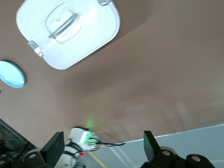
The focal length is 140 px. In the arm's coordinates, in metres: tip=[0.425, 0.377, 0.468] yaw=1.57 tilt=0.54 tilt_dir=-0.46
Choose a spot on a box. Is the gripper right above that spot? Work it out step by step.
Box: at (68, 29)
Spot straight below the gripper: (138, 35)
Offset right in the image ≈ -0.218 m
Offset up in the image ≈ 0.044 m
Image right, in the arm's axes = (cos(yaw), sin(yaw)) = (cos(1.57), sin(1.57)) = (0.001, 1.000)
Image up, in the arm's axes = (-sin(yaw), cos(yaw)) = (-1.000, 0.001)
Move = offset right × image right + offset up × image up = -0.218 × (0.001, 1.000) + 0.044 × (-1.000, 0.001) = (-0.044, -0.218) m
New position = tip + move = (0.425, 0.377) + (-0.044, -0.218) = (0.381, 0.159) m
Length of the move = √((-0.044)² + (-0.218)²) = 0.222 m
Lined up (within 0.02 m)? 0.222 ≥ 0.02, so no
